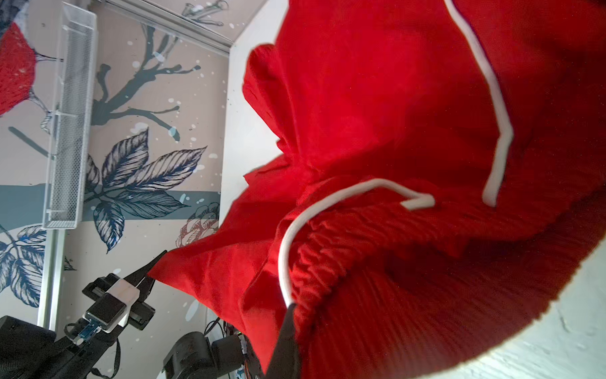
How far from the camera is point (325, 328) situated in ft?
0.278

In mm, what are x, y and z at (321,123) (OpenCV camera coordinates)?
(24, -78, 283)

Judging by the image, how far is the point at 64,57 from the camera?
1.732 feet

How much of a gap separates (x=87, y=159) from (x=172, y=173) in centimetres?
19.4

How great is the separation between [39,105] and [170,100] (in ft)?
0.896

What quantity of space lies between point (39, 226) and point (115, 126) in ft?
0.914

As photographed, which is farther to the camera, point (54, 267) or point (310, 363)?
point (54, 267)

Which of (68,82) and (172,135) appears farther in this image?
(172,135)

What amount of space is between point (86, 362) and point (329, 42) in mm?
527

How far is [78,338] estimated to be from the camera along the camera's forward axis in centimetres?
32.9

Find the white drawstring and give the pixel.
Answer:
[420,201]

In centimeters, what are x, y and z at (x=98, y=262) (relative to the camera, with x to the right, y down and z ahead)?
(-54.2, 18.0, 61.4)

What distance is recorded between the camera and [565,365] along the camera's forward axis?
0.144 meters

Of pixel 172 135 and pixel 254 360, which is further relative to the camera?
pixel 172 135

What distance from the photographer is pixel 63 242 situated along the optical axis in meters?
0.546

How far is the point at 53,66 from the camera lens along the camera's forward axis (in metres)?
0.548

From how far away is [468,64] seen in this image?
17.0 cm

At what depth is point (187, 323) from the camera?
74.6 centimetres
